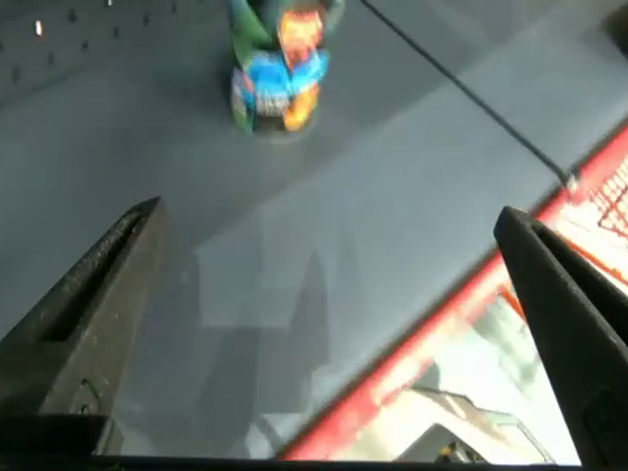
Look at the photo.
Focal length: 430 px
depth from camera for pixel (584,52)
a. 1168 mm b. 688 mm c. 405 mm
c.
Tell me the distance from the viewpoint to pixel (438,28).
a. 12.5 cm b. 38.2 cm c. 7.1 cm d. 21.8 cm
b.
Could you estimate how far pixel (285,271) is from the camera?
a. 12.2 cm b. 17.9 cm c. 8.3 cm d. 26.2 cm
d.
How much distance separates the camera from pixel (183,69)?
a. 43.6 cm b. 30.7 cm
b.
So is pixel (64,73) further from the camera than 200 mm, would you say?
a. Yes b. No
a.
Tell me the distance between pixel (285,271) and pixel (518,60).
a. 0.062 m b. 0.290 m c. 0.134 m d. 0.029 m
b.
